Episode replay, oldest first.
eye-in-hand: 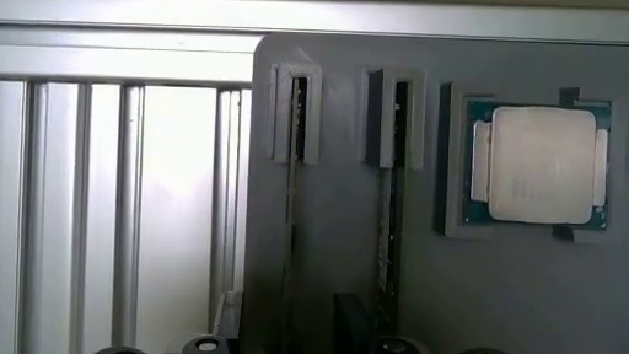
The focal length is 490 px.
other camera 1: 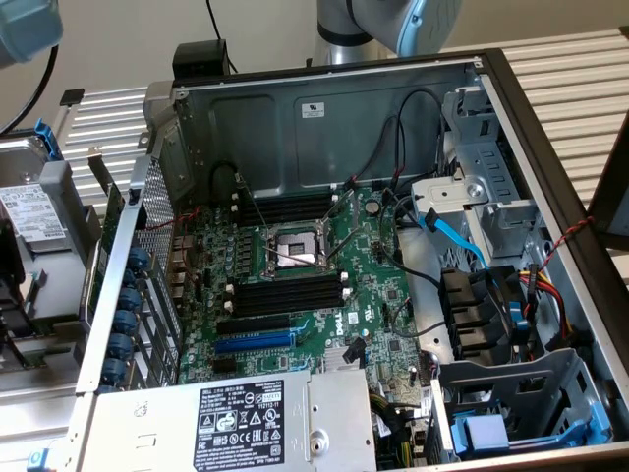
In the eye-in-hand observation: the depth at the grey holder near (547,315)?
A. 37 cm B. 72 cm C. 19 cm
C.
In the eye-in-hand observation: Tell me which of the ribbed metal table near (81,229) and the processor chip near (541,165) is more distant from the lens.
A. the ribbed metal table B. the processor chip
A.
